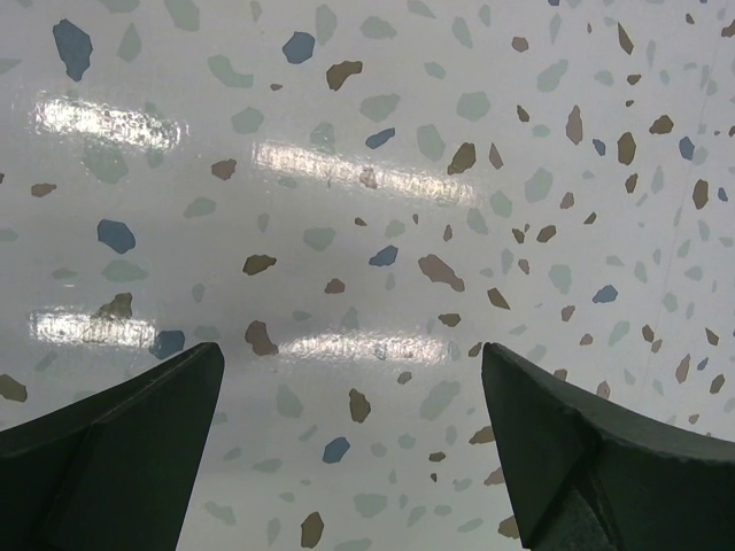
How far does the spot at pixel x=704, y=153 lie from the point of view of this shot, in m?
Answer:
0.285 meters
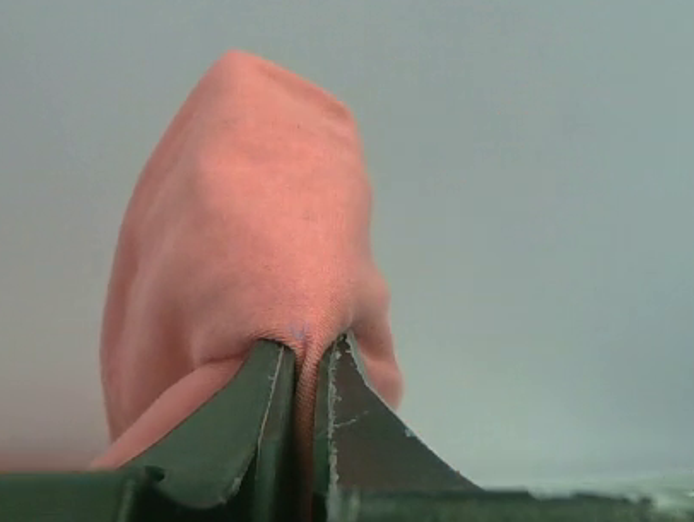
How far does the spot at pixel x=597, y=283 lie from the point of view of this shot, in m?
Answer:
0.630 meters
